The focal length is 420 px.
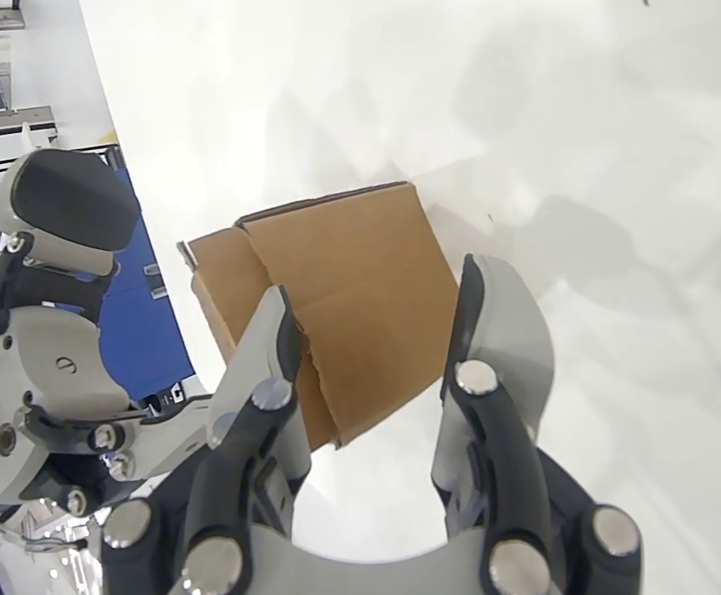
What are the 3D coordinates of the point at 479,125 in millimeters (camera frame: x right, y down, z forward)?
(45, -62, 150)

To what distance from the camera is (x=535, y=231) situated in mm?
147

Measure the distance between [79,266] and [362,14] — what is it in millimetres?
168

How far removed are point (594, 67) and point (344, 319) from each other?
0.348 feet

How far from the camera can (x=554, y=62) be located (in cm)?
12.4

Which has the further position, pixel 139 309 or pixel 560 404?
pixel 139 309

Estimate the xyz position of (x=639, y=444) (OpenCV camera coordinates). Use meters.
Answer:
(0.099, 0.052, 0.144)

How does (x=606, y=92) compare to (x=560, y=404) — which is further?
(x=560, y=404)

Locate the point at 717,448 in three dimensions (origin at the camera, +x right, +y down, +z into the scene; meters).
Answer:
(0.112, 0.047, 0.125)

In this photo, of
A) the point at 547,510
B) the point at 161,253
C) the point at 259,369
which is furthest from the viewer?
the point at 161,253

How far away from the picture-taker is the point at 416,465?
0.26 m

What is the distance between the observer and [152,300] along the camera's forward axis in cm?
117.3

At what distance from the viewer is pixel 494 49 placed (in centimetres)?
13.6

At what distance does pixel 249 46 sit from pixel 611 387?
10.15 inches

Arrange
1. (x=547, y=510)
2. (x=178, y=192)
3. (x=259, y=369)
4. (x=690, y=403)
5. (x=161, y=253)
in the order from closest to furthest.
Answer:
(x=547, y=510)
(x=259, y=369)
(x=690, y=403)
(x=178, y=192)
(x=161, y=253)

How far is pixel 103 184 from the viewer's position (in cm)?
19.3

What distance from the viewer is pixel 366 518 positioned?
336 mm

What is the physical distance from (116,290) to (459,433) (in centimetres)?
122.8

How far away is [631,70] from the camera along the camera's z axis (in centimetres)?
11.0

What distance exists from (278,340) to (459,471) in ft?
0.17

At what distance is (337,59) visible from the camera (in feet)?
0.63

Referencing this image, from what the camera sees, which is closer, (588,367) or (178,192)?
(588,367)

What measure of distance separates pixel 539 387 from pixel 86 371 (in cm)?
17.5
